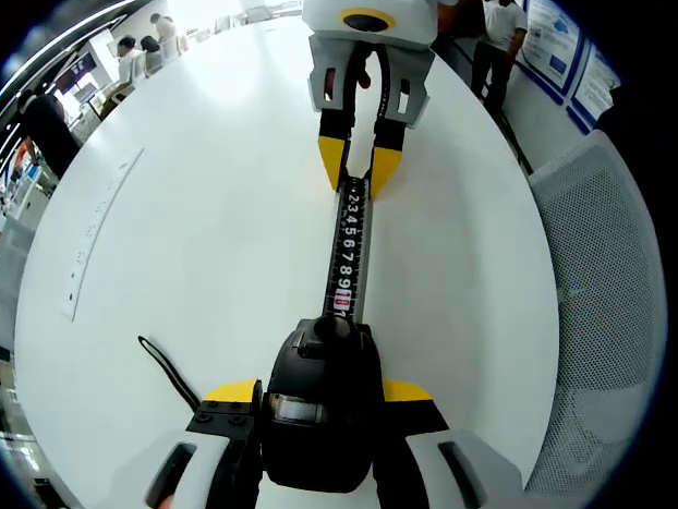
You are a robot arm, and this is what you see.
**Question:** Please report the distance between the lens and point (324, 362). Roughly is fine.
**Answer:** around 9 cm

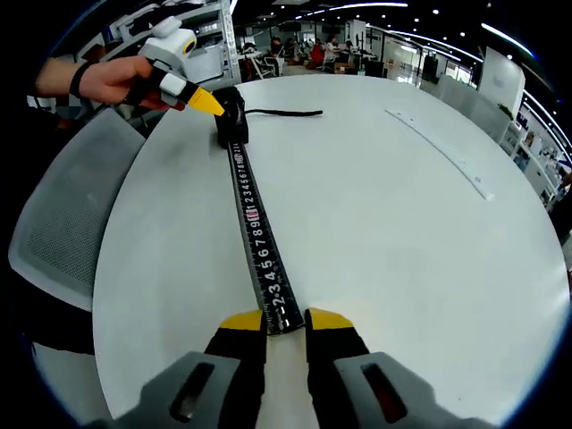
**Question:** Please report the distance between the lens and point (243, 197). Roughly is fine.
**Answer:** around 18 cm

